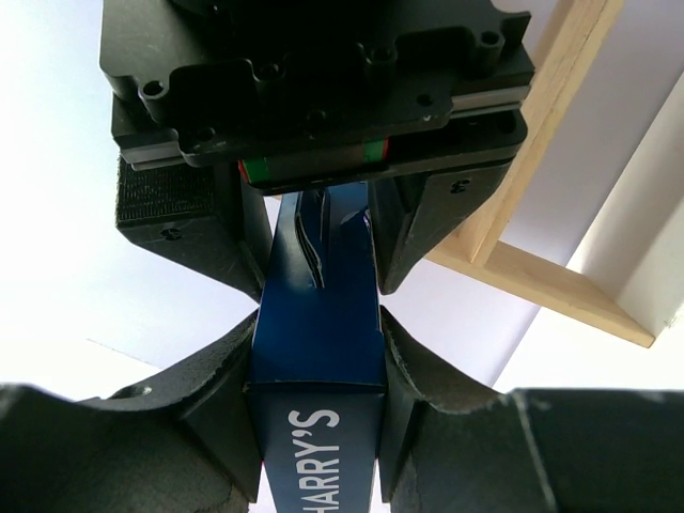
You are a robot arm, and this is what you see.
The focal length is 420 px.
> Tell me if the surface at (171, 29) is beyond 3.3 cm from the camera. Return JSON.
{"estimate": true}
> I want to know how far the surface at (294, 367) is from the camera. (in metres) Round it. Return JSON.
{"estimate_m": 0.10}
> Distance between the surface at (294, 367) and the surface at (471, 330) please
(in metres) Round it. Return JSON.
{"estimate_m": 0.70}
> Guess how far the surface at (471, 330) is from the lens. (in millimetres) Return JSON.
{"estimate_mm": 749}
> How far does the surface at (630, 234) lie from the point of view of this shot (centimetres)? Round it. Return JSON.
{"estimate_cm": 55}
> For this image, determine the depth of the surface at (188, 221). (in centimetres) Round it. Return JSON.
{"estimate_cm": 9}
